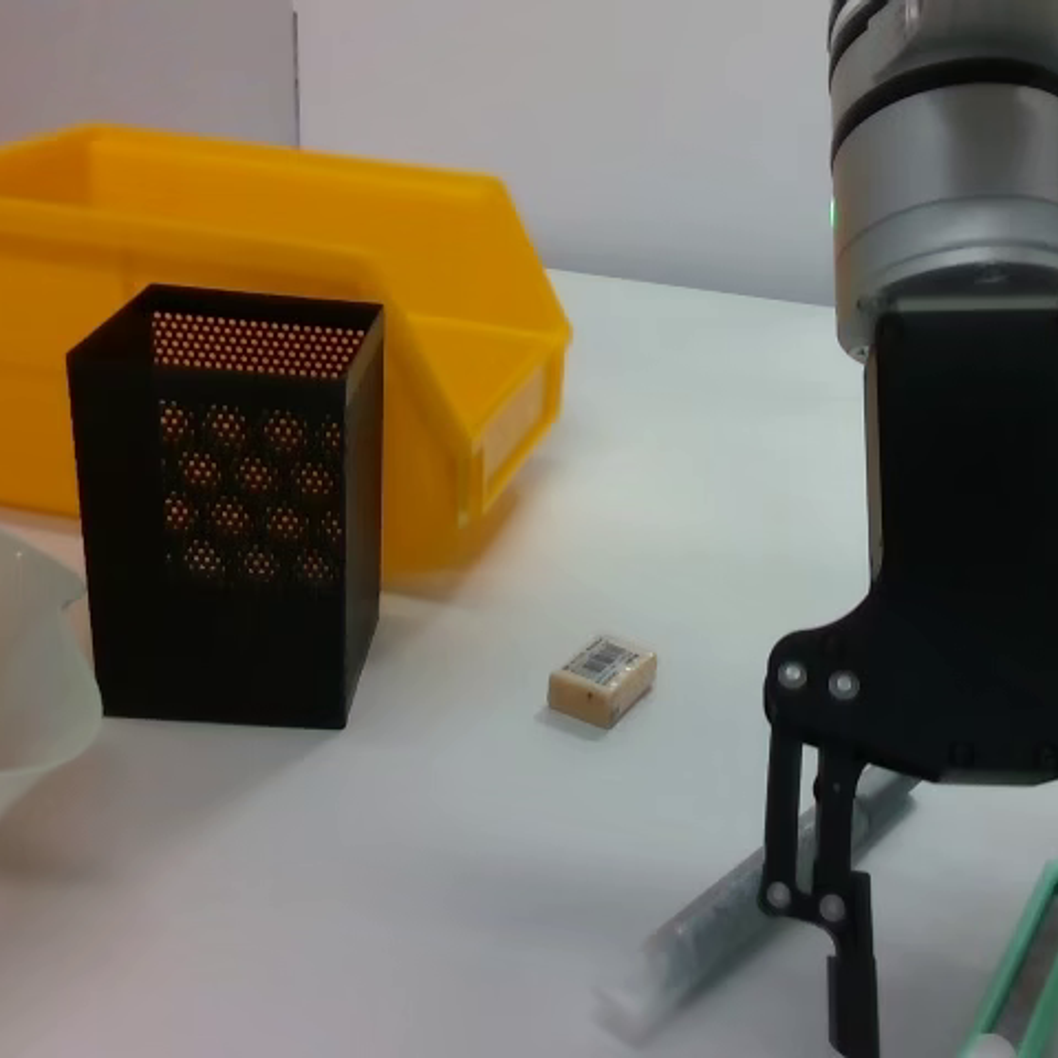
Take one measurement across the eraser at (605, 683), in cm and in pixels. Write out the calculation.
True size ≈ 2.4 cm
Opposite edges: (576, 654), (631, 709)
Size in the image = √((631 - 576)² + (709 - 654)²) = 78 px
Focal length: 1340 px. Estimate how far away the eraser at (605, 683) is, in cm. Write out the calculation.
Depth = focal length × true size / size in the image = 1340 × 2.4 / 78 = 41.2 cm
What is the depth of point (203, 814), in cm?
35.6
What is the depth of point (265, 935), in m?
0.318
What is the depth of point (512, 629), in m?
0.458
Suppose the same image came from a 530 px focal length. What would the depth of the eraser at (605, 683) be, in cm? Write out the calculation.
Depth = focal length × true size / size in the image = 530 × 2.4 / 78 = 16.3 cm
